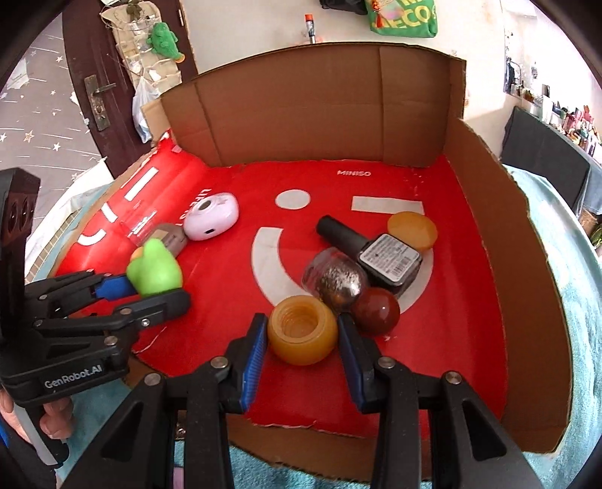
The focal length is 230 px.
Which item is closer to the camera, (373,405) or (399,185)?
(373,405)

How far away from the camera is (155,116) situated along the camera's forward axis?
8.62 inches

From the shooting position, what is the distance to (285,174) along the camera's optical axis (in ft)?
0.800

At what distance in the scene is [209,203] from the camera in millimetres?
185

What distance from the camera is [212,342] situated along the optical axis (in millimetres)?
132

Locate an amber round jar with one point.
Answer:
(301, 331)

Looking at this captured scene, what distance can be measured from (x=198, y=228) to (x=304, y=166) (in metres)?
0.141

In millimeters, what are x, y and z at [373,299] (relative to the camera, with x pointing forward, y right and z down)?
(112, 36, 19)

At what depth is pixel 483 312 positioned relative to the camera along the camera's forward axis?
0.100m

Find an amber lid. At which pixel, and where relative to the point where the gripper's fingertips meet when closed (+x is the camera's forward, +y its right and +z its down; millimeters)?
(412, 229), offset (17, 76, -58)

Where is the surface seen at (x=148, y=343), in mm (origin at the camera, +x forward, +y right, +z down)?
(129, -108, 58)

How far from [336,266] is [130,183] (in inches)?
10.48

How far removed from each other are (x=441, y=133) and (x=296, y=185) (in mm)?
166

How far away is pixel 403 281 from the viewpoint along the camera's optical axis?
0.119 meters

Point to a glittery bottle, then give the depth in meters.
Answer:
(334, 276), 0.121 meters

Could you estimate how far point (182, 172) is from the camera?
0.868 feet

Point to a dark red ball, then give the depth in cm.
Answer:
(376,310), 10.9 cm

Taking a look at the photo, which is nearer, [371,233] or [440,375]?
[440,375]

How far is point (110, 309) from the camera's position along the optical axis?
0.508ft

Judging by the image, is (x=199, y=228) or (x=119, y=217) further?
(x=119, y=217)

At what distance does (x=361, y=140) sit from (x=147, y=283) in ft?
0.780

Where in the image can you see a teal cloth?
(579,338)

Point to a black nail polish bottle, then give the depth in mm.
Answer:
[372, 248], 136 mm
